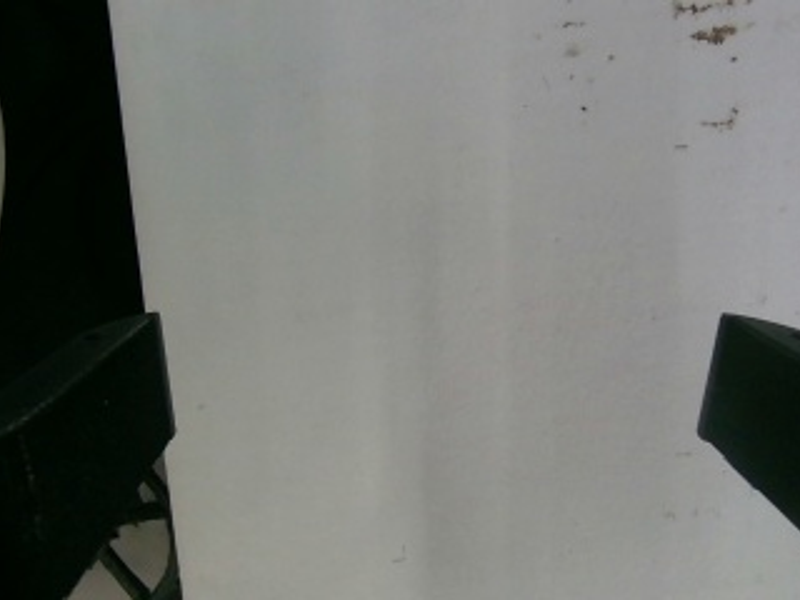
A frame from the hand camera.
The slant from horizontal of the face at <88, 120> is 21°.
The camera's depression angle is 84°.
